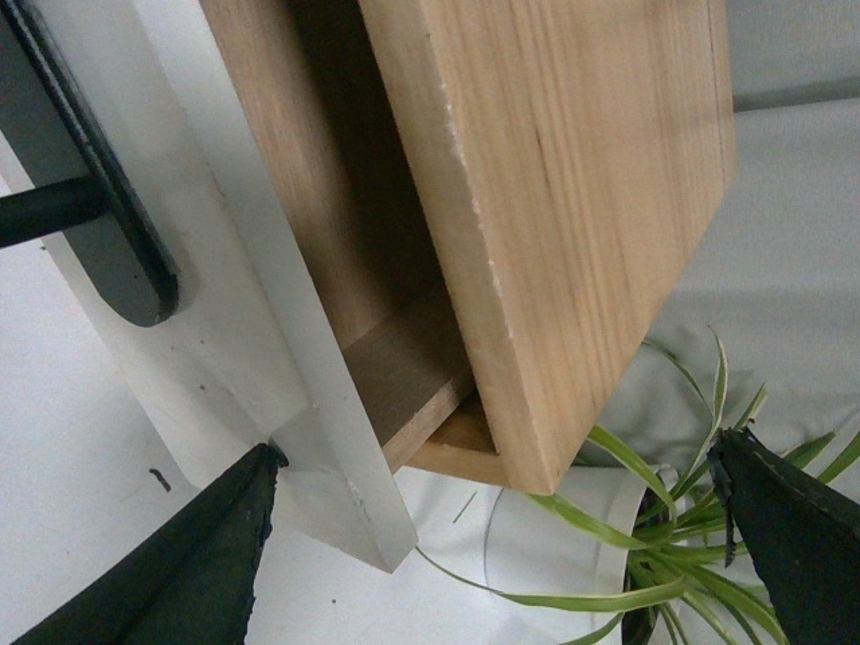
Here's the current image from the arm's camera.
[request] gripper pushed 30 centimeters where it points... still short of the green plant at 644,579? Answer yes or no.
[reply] no
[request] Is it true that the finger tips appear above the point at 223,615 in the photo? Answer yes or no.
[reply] Yes.
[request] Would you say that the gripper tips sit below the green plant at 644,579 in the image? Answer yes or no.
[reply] No.
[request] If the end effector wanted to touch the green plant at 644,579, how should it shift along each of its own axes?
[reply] The gripper should go 146 millimeters right, 280 millimeters down and 166 millimeters forward.
